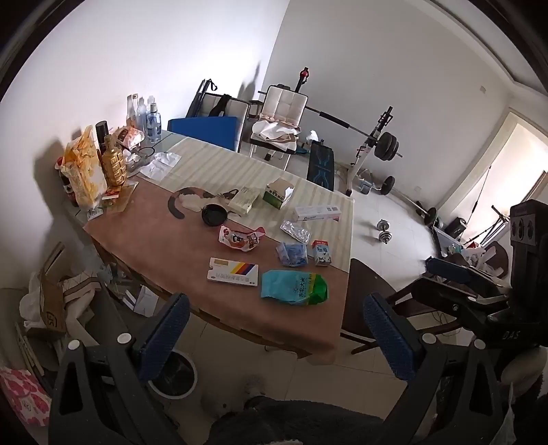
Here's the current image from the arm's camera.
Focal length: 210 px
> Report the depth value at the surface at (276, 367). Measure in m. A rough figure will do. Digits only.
1.04
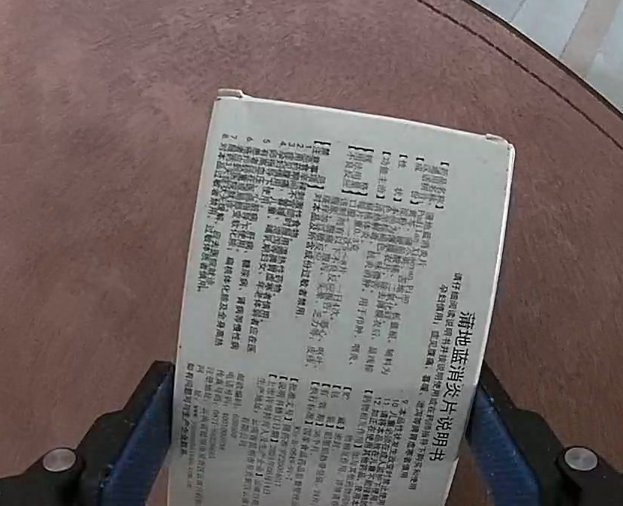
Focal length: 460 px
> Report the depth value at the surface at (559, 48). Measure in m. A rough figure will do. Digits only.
0.15
